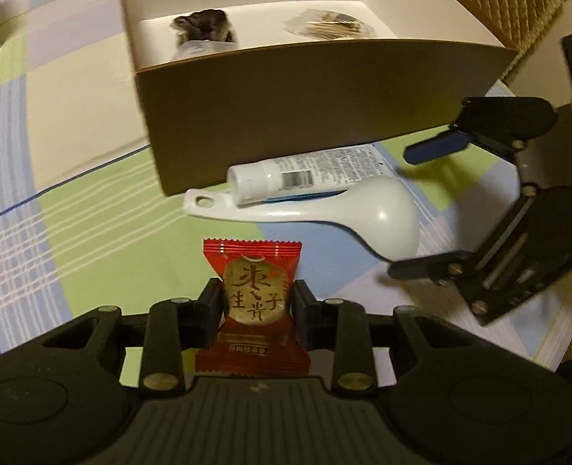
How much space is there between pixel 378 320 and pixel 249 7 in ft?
1.294

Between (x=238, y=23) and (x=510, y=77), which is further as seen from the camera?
(x=510, y=77)

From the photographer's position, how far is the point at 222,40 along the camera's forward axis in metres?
0.276

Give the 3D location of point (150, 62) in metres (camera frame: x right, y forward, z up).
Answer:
(-0.132, 0.277, 0.167)

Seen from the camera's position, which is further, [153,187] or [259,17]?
[259,17]

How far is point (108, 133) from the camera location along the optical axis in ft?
0.789

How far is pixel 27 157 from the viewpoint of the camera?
0.216 m

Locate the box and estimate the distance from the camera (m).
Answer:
[322,118], 0.220 m

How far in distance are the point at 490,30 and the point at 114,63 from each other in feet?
1.285

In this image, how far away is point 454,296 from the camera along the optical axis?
24.2cm

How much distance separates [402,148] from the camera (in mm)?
293

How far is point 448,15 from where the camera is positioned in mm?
283

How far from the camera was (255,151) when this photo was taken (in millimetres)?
224

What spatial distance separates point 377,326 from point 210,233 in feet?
0.518

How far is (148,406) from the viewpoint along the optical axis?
0.175 feet

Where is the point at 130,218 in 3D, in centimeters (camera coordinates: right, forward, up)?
(-11.1, 21.9, 0.9)

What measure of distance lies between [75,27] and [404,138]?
0.401m
